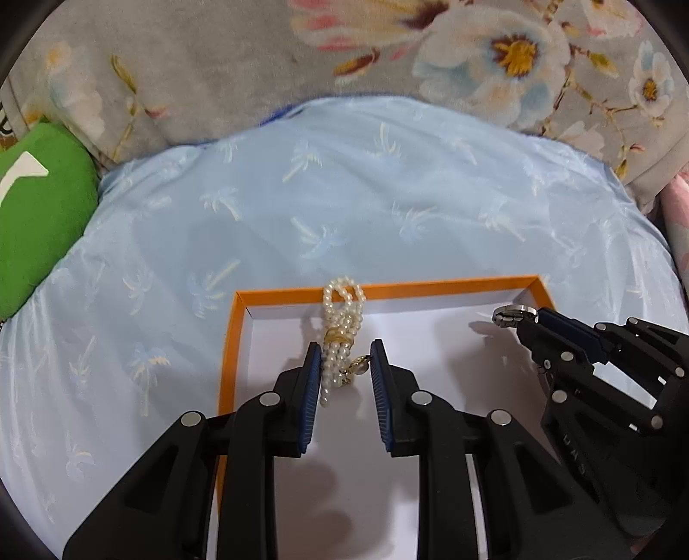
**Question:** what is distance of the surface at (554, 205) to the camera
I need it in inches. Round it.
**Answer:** Close to 9 in.

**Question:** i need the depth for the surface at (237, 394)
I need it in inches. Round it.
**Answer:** Roughly 5 in.

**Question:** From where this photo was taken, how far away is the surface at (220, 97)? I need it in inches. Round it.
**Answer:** The camera is 10 in from the surface at (220, 97).

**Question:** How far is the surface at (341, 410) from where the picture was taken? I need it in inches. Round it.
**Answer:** The depth is 5 in.

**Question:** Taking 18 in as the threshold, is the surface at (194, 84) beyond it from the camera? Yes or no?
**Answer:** No

